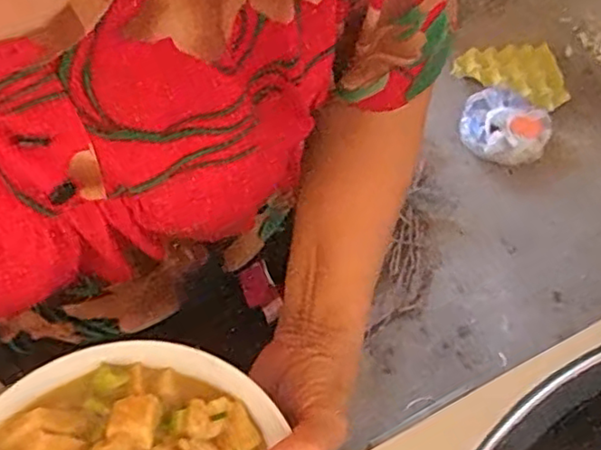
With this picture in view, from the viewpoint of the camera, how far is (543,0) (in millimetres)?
1519

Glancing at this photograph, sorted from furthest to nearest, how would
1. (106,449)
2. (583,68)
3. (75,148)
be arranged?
(583,68), (106,449), (75,148)

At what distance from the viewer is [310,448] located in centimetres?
31.3

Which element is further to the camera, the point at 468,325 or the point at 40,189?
the point at 468,325

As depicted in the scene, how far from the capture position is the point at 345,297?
15.17 inches

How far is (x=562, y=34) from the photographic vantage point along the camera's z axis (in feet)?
4.892

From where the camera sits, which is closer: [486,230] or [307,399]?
[307,399]

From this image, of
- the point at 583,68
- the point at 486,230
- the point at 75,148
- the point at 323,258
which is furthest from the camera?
the point at 583,68

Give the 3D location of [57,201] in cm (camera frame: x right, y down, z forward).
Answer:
(-10.3, -1.0, 27.6)

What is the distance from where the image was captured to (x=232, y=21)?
0.245m

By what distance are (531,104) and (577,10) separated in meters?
0.320

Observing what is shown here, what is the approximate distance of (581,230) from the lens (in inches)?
50.25

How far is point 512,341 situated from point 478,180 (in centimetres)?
34.4

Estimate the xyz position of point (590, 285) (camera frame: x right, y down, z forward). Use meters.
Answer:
(0.557, 0.117, 1.207)

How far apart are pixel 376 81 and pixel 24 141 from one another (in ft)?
0.624

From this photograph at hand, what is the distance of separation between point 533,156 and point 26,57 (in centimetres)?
125.9

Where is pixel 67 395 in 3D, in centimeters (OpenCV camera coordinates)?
(-11.8, 8.7, 33.2)

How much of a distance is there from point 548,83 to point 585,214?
317mm

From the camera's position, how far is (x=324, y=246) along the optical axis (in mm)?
393

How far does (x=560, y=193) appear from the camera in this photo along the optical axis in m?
1.321

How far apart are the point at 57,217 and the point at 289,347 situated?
6.13 inches

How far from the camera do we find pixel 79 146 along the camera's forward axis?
0.253 meters

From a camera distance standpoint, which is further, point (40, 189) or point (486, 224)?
point (486, 224)
